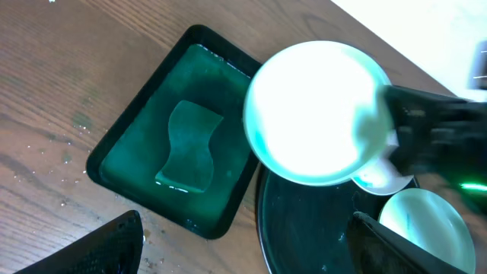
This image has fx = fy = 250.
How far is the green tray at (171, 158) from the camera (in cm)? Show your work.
True size ≈ 26.8 cm
Edge pixels: (150, 209), (233, 45)
Size in pixels = √((233 - 150)² + (209 - 45)²) = 184 px
Depth = focal length × true size / size in pixels = 250 × 26.8 / 184 = 36.4 cm
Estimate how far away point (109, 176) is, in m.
0.311
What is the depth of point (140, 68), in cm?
36.2
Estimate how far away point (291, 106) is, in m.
0.290
